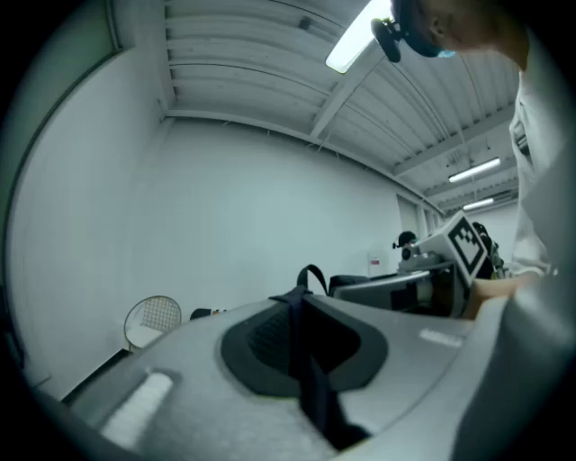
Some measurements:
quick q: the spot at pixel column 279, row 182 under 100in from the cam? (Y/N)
Y
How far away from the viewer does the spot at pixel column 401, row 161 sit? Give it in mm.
2343mm
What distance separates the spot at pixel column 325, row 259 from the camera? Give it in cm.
173.3cm
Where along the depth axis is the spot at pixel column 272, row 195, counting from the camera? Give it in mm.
1632mm
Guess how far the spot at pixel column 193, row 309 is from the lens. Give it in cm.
106.2cm
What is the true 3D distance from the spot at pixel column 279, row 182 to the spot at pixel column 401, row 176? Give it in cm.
319.2cm
